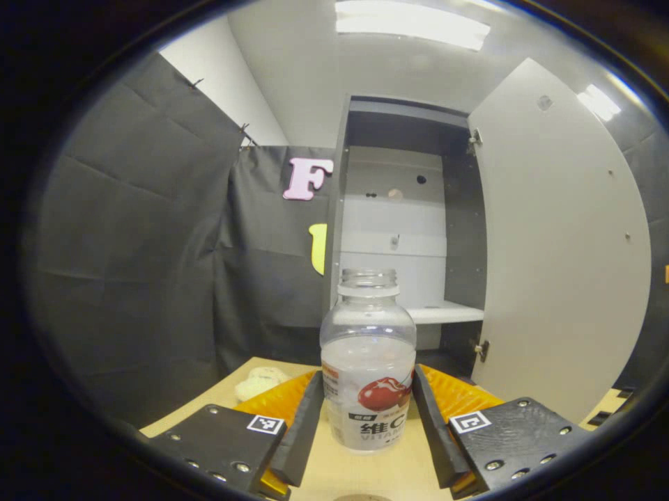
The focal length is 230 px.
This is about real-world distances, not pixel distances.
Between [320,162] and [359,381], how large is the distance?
1.54m

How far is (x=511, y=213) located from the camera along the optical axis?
0.36m

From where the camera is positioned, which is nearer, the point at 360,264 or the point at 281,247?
the point at 360,264

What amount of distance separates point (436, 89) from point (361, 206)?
2.33 m

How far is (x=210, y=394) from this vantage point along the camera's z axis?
1.574ft

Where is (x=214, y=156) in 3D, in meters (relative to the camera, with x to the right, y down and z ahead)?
(-0.730, -0.630, 1.087)

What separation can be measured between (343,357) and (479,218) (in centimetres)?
58.2

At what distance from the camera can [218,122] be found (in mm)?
1042

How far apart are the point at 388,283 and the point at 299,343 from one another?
1019 mm

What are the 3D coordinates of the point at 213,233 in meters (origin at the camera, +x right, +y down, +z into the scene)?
(-0.664, -0.105, 1.094)

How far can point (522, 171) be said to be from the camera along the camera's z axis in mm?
304

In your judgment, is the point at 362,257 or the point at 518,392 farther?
the point at 362,257

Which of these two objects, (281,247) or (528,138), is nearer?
(528,138)

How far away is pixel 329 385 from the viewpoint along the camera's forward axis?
0.11 m

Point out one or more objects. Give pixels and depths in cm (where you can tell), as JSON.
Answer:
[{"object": "bottle", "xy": [368, 369], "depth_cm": 9.6}, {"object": "table", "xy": [347, 472]}, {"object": "open cabinet door", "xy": [557, 251]}]

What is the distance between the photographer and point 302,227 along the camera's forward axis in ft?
4.03

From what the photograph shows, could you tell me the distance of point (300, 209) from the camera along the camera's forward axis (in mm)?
1278

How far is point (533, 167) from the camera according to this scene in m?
0.27
